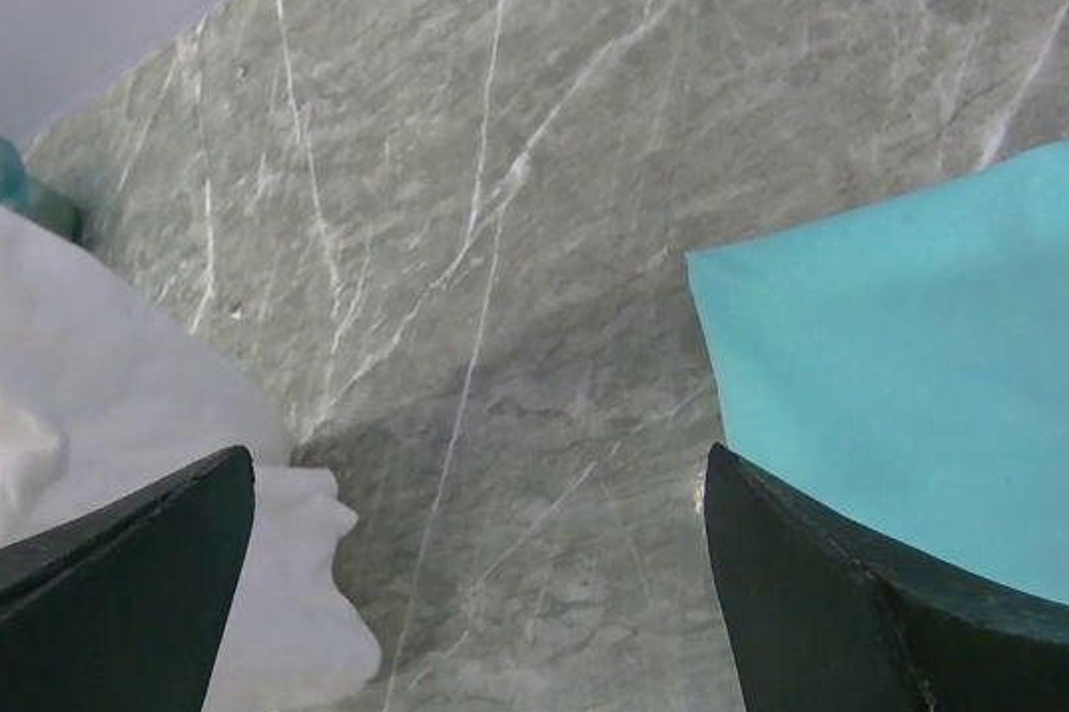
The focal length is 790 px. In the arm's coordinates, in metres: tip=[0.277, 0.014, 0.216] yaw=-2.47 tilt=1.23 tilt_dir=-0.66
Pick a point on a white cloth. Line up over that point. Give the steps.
White cloth: pixel (4, 433)
Spot straight below the gripper: (784, 535)
Gap right in the image ≈ -0.157 m
Gap up in the image ≈ 0.021 m
Image right, in the arm's axes = (cos(yaw), sin(yaw)) = (cos(-2.47), sin(-2.47)) = (-0.783, -0.622)
Image up, in the arm's axes = (-sin(yaw), cos(yaw)) = (0.622, -0.783)
Move = gap right · image right + gap up · image up = -0.157 · (-0.783, -0.622) + 0.021 · (0.622, -0.783) = (0.136, 0.081) m
Target = tip + move = (0.277, 0.014) + (0.136, 0.081) = (0.413, 0.095) m
Length of the move = √(0.136² + 0.081²) = 0.158 m
Lined up before moving (within 0.02 m)? 0.158 ≥ 0.02, so no
